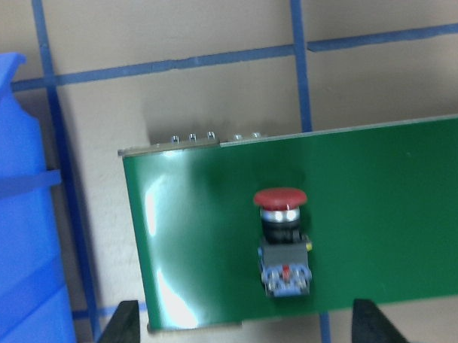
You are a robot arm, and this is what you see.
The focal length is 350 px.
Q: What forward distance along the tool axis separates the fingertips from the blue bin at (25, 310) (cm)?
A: 11.6 cm
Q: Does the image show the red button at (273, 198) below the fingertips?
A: No
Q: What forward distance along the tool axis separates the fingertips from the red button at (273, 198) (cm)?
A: 11.3 cm
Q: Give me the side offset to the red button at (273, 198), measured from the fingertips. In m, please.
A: 0.026 m to the right
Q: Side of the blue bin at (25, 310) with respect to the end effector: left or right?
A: Left
